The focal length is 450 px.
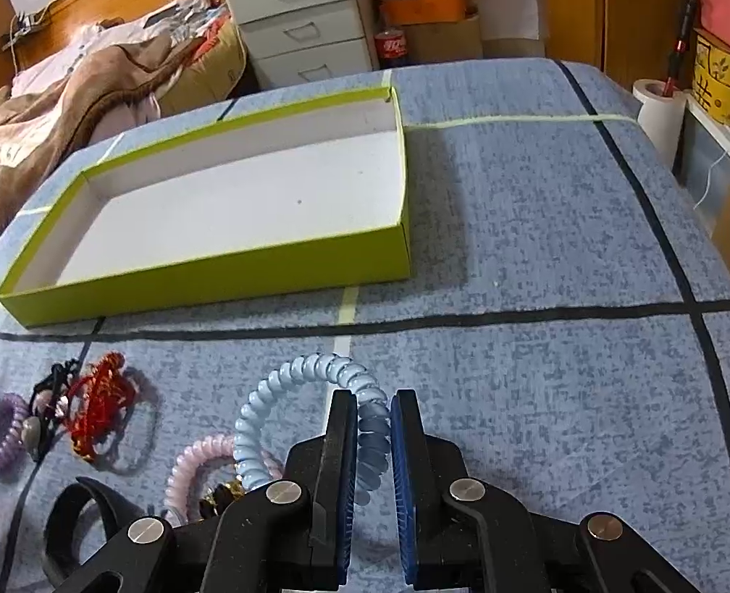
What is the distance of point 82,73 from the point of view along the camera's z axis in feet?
2.698

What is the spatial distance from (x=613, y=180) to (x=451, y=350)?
5.71 inches

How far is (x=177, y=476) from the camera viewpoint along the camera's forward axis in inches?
6.09

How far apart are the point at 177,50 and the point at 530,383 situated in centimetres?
140.3

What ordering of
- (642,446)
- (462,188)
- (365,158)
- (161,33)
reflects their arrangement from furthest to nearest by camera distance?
(161,33) → (365,158) → (462,188) → (642,446)

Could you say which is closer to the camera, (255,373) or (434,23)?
(255,373)

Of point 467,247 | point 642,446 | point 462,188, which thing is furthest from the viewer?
point 462,188

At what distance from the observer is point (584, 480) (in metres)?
0.128

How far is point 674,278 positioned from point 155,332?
258 millimetres

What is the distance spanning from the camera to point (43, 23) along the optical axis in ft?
4.803

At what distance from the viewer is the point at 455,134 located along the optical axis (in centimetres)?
27.9

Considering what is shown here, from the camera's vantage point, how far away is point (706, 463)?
0.117 m

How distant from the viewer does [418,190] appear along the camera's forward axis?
24.8cm

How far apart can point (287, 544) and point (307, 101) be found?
0.287 metres

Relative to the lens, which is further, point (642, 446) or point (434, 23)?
point (434, 23)

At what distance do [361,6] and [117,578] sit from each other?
4.760 ft

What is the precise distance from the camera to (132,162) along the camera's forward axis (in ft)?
1.055

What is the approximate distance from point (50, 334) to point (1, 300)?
4.7 cm

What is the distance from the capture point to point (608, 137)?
24.7 cm

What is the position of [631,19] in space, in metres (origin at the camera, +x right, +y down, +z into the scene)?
(0.584, -0.609, 0.709)

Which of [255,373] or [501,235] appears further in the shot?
[501,235]

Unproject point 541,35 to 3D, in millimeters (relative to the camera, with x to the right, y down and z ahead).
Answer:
(690, -1022, 1435)

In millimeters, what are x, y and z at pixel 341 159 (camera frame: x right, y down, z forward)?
(-16, -90, 284)
